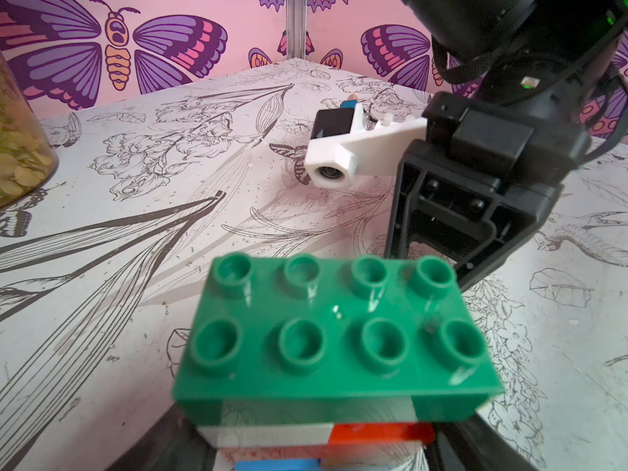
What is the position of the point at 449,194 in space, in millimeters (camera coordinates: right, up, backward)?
(66, 19, -125)

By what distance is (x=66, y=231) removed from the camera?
207mm

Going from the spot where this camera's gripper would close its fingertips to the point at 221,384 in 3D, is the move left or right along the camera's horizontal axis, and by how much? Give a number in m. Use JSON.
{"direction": "left", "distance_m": 0.021}

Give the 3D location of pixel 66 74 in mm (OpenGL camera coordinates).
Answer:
(-325, 198, -356)

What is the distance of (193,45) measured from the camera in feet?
1.54

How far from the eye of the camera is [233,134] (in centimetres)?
33.3

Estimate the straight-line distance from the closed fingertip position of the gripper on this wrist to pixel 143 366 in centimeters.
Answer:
10.5

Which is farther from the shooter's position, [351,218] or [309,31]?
[309,31]

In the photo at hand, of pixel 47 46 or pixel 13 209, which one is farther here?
pixel 47 46

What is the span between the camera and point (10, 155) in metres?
0.22

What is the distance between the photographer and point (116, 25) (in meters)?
0.38

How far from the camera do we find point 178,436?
0.07 m

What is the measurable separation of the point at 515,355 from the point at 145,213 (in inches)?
11.08

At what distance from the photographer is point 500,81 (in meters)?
0.14

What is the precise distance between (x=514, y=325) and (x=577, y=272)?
0.293 feet

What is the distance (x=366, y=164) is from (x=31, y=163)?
0.29 meters

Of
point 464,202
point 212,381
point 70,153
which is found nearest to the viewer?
point 212,381

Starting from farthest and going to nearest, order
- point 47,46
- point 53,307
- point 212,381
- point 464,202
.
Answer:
1. point 47,46
2. point 53,307
3. point 464,202
4. point 212,381

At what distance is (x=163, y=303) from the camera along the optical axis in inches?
6.63

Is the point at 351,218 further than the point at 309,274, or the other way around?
the point at 351,218

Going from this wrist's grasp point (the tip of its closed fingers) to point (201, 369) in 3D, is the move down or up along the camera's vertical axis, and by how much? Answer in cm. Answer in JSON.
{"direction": "up", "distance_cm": 2.5}

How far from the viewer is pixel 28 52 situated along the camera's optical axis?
1.058 ft

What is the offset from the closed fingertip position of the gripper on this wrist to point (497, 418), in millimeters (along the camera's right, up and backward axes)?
(89, -38, -35)

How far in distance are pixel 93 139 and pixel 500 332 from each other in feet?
1.39

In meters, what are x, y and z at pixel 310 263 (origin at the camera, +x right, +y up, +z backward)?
(-0.001, -0.006, -0.066)

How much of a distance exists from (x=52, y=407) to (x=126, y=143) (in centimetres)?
26.1

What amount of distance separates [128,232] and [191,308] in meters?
0.09
